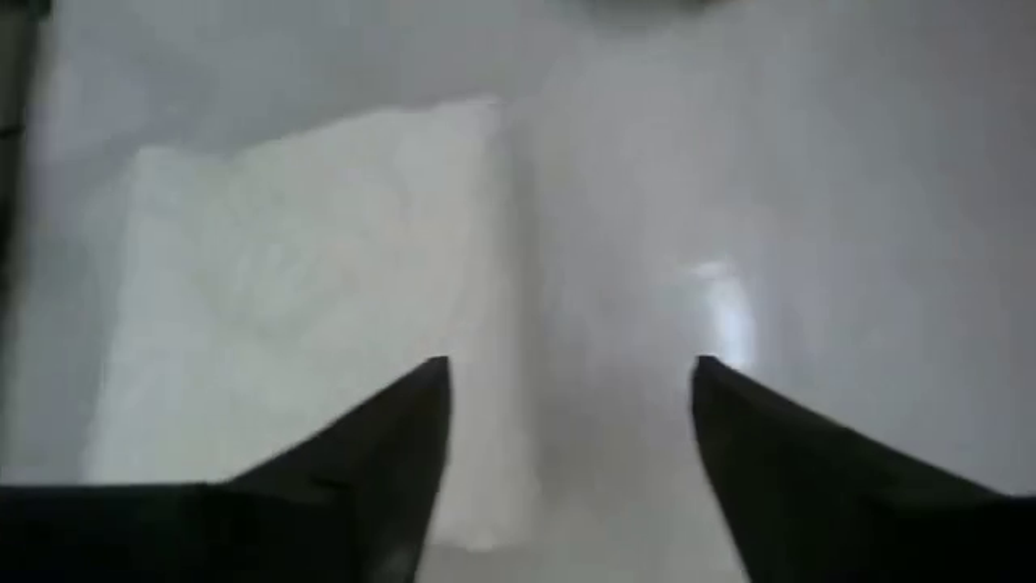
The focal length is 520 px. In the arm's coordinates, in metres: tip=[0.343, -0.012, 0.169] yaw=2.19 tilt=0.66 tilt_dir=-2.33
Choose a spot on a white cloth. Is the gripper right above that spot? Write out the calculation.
White cloth: pixel (321, 264)
Going straight down, the gripper lands at: (590, 419)
Error right in the image ≈ -0.150 m
Error up in the image ≈ 0.086 m
Image right, in the arm's axes = (cos(yaw), sin(yaw)) = (cos(2.19), sin(2.19)) = (-0.580, 0.814)
Image up, in the arm's axes = (-sin(yaw), cos(yaw)) = (-0.814, -0.580)
Move = error right × image right + error up × image up = -0.150 × (-0.580, 0.814) + 0.086 × (-0.814, -0.580) = (0.017, -0.172) m
Goal = tip + move = (0.343, -0.012) + (0.017, -0.172) = (0.360, -0.184) m
Length of the move = √(0.017² + (-0.172)²) = 0.173 m
Lined up (within 0.02 m)? 0.173 ≥ 0.02, so no
